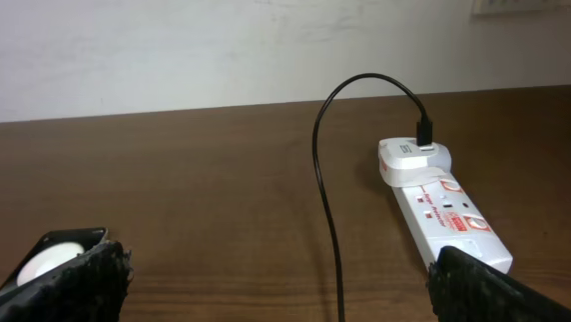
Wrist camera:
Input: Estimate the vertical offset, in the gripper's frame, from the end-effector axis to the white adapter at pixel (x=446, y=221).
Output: down by 118 mm
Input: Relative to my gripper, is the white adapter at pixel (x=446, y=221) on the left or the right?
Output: right
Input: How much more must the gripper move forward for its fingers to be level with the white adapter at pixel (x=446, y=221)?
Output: 168 mm
